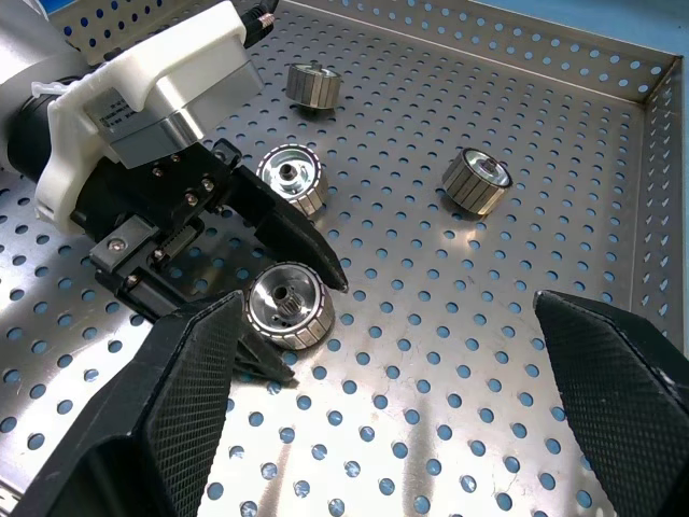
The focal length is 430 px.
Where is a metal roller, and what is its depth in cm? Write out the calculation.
Location: (475, 180)
Edge pixels: (452, 164), (499, 198)
Apparent size = sqrt((499 - 452)**2 + (198 - 164)**2) = 58 px
Actual size ~ 3.3 cm
Distance = focal length * actual size / apparent size = 430 * 3.3 / 58 = 24.5 cm
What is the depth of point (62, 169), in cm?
14.0
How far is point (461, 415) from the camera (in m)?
0.188
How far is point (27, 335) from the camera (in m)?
0.193
